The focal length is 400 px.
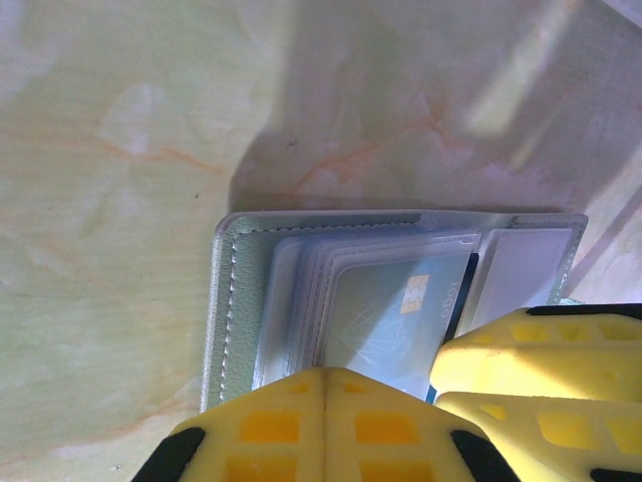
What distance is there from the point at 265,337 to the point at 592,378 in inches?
3.62

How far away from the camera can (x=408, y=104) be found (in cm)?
9.6

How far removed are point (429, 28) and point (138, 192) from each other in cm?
7.3

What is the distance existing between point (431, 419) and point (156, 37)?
7.7 cm

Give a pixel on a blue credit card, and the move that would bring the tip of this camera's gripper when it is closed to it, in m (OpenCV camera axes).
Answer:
(385,321), offset (0.015, -0.009, 0.004)

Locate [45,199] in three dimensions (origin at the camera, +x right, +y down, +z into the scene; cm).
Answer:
(-4.3, -0.7, 6.1)

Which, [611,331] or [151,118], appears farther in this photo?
[611,331]

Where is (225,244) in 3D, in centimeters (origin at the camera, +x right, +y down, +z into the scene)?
(-1.9, 0.1, 7.8)

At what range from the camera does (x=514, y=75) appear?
11.4cm

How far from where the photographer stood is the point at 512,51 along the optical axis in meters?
0.109

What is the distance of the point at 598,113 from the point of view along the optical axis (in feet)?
0.490

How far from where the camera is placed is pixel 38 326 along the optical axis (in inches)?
2.66

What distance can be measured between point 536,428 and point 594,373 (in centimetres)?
3.6

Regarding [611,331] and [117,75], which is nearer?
[117,75]

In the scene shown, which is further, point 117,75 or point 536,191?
point 536,191

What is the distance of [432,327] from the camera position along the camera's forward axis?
11.4 cm

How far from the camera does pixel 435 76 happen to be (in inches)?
3.82

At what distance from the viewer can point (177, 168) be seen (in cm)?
7.1
